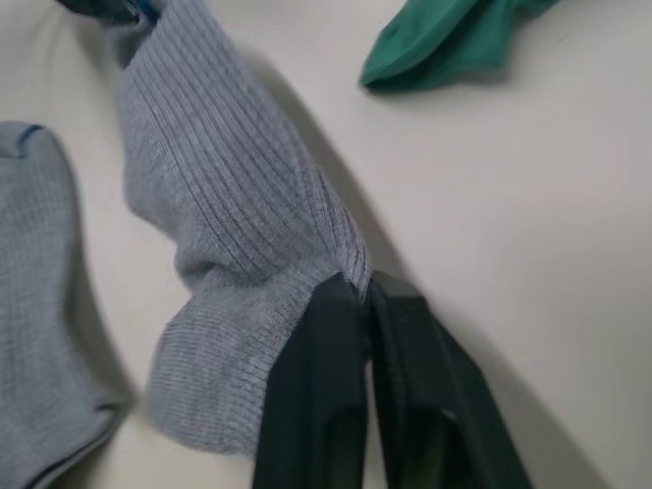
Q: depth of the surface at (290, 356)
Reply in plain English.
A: It's roughly 2.7 in from the lens.
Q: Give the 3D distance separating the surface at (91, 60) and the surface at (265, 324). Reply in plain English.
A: About 8.8 in apart.
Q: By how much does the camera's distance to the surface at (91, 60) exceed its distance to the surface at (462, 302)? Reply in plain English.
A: Estimated 5.1 in.
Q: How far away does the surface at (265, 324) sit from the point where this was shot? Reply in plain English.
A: It's roughly 4.0 in from the lens.
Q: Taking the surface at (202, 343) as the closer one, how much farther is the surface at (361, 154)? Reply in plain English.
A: 0.9 in more distance.
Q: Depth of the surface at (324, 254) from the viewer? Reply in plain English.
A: I'd say 4.2 in.
